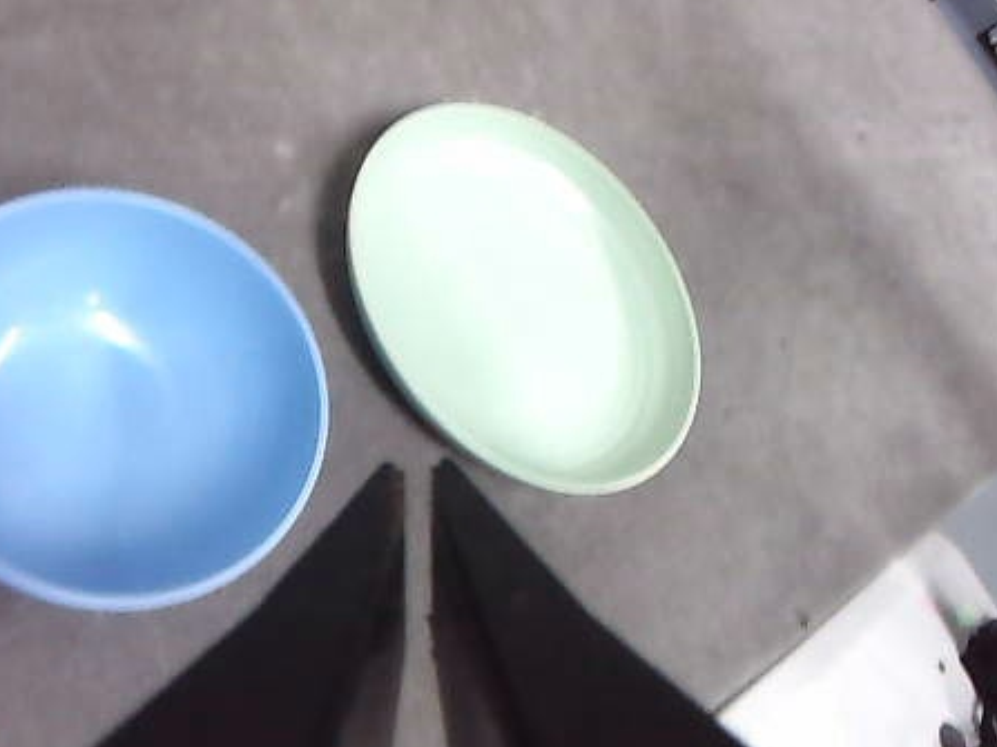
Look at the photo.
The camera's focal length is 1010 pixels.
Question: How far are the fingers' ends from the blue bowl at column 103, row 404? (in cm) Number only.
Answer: 26.6

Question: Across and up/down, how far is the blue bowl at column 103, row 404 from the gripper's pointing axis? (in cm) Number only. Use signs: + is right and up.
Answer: (-11.4, -10.8)

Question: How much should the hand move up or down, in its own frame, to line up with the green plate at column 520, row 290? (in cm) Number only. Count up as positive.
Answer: -12.2

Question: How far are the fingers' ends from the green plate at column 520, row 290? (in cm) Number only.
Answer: 37.5

